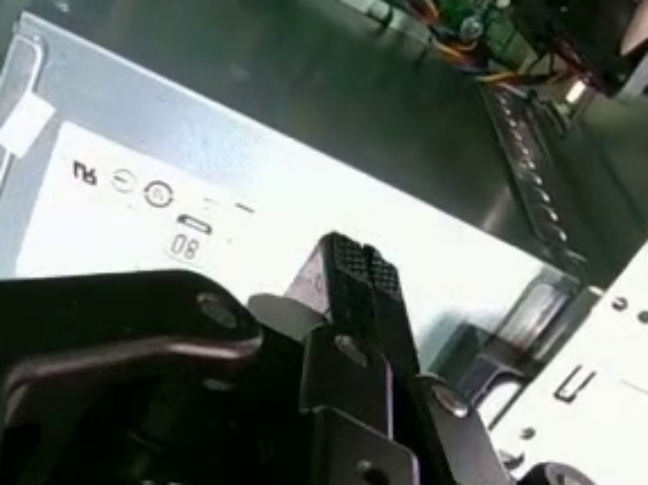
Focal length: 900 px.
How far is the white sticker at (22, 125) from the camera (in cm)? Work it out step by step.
Real size: about 1.4 cm
Edge pixels: (5, 150), (41, 100)
Apparent size = sqrt((41 - 5)^2 + (150 - 100)^2) = 62 px
Depth = focal length * real size / apparent size = 900 * 1.4 / 62 = 20.3 cm
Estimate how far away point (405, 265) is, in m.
0.211
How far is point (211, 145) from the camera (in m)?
0.197
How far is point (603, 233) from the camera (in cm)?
23.5
